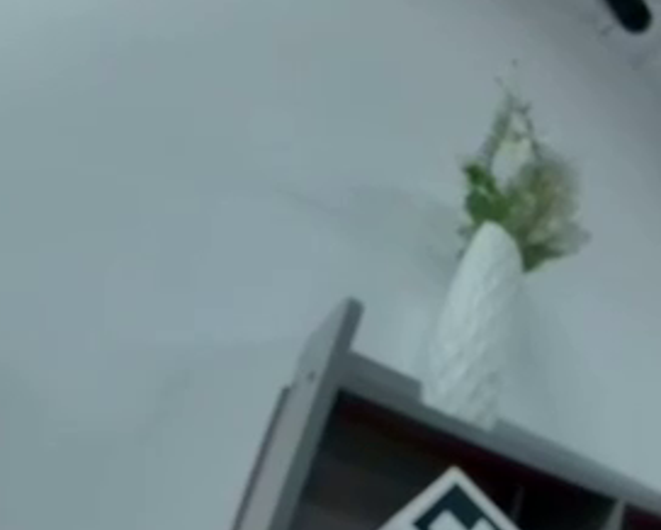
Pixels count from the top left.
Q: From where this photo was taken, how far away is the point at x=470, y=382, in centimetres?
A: About 25.0 centimetres
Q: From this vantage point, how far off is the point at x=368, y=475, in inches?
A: About 12.2 inches
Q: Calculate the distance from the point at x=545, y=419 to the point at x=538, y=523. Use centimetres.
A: About 14.3 centimetres
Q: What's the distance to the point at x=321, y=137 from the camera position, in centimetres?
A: About 46.1 centimetres
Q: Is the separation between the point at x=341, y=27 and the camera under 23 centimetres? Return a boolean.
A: False
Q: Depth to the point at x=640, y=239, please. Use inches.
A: About 25.8 inches
